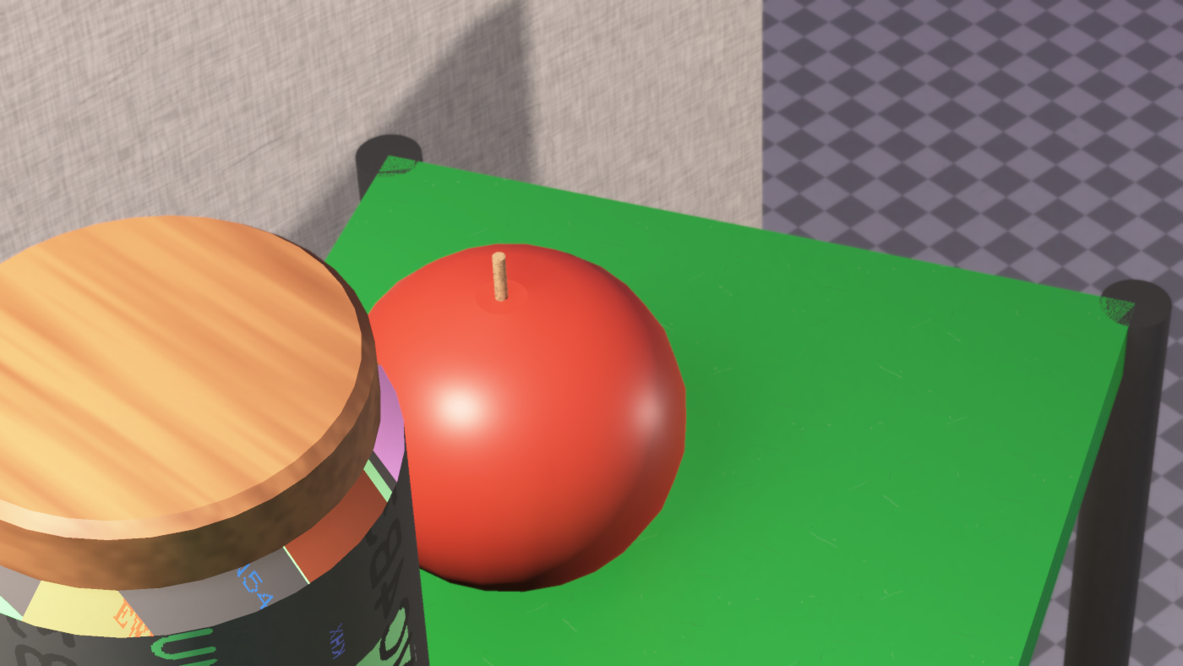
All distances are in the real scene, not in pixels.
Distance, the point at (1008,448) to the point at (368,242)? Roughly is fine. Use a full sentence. The real-world distance between the point at (1008,448) and the point at (368,242) is approximately 15 centimetres.
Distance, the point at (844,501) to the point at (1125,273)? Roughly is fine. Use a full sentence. The real-world distance between the point at (844,501) and the point at (1125,273) is approximately 230 centimetres.
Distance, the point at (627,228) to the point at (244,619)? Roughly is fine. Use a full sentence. The real-world distance between the point at (627,228) and the point at (244,619) is approximately 25 centimetres.
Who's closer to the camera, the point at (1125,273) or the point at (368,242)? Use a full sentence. The nearer to the camera, of the point at (1125,273) and the point at (368,242), is the point at (368,242).
